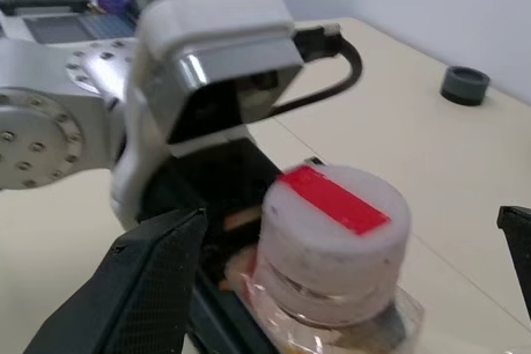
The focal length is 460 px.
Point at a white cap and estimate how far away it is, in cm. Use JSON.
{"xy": [330, 272], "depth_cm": 10.4}
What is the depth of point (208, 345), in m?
0.123
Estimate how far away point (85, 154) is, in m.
0.197
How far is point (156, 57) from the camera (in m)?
0.116
